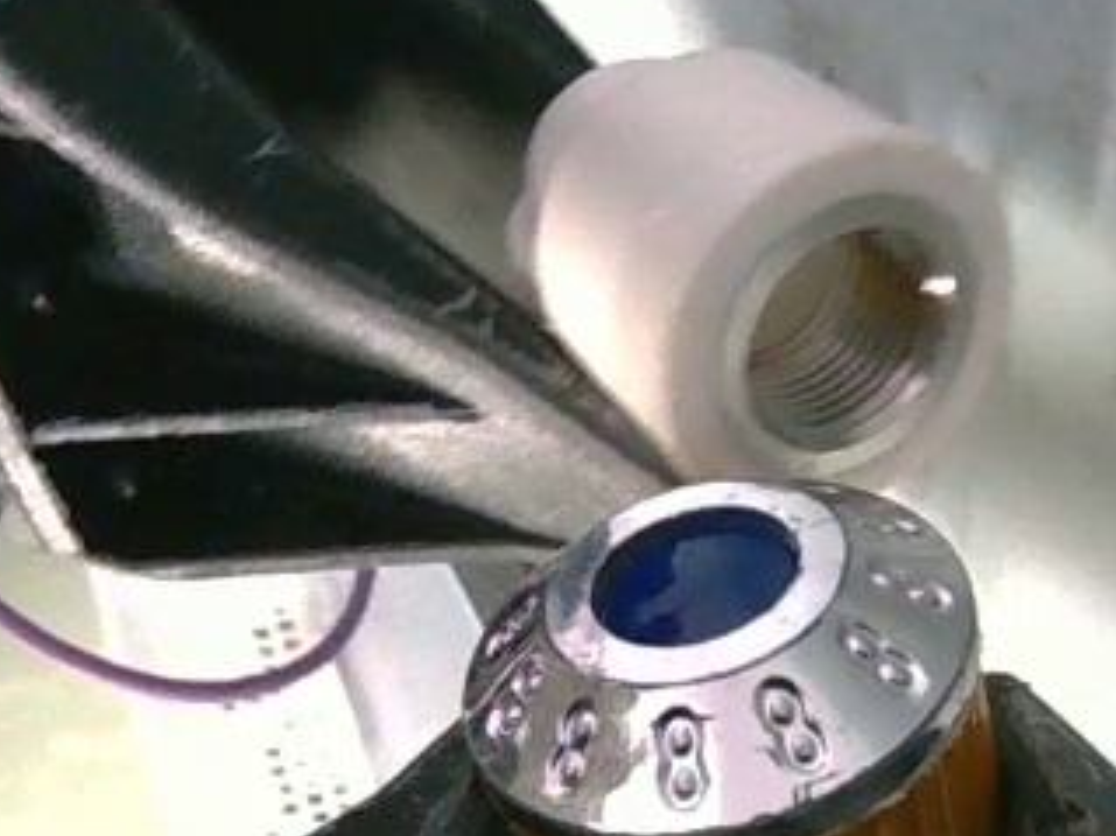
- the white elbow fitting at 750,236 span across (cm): 3.4
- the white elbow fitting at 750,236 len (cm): 5.0
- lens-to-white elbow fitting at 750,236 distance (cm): 12.5
